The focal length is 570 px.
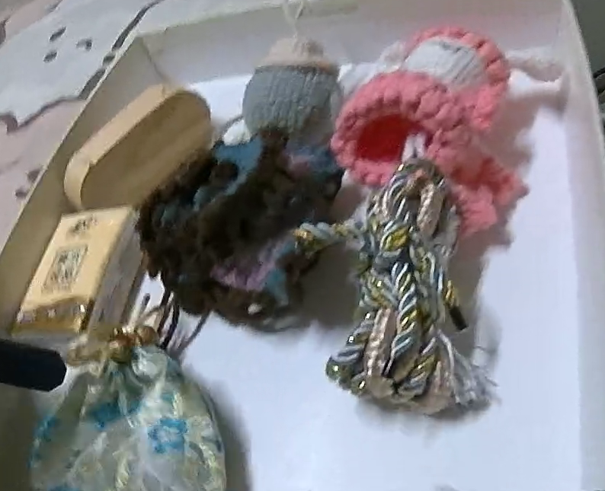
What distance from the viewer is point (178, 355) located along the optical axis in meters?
0.242

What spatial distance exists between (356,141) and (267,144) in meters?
0.041

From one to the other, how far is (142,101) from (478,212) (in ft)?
0.632

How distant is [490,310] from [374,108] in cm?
9.4

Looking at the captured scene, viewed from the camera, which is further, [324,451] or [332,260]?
[332,260]

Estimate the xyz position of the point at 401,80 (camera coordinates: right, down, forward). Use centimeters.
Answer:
(3.7, -6.7, 21.9)

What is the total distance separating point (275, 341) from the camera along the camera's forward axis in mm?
232

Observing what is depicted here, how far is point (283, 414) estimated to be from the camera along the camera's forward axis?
0.212 m

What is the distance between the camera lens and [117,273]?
265 mm

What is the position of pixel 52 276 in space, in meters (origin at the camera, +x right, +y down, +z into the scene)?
(-0.125, 0.010, 0.264)

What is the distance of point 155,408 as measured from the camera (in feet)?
0.636

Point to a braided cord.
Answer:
[401,303]

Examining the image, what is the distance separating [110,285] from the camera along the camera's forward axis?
25.9cm

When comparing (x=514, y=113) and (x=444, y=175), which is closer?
(x=444, y=175)

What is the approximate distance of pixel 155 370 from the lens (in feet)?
0.677

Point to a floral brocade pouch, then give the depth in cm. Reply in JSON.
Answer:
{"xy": [127, 440], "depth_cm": 19.2}

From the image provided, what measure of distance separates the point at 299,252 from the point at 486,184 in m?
0.088

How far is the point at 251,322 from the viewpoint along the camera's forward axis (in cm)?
24.1

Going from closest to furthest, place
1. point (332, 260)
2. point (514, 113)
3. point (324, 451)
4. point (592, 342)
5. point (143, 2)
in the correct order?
1. point (592, 342)
2. point (324, 451)
3. point (332, 260)
4. point (514, 113)
5. point (143, 2)
